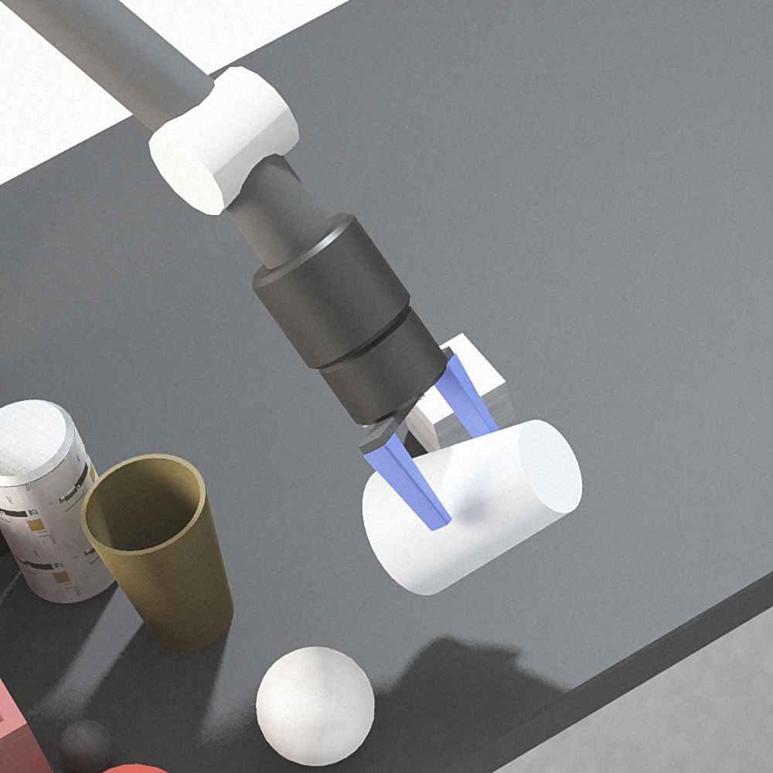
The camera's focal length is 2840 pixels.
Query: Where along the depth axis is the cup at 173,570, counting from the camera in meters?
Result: 1.62 m.
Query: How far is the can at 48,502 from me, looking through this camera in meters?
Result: 1.66 m.
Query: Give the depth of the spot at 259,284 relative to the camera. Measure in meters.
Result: 1.52 m.
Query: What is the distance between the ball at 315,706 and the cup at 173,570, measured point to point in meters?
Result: 0.12 m.
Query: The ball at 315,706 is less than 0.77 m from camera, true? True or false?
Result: False.
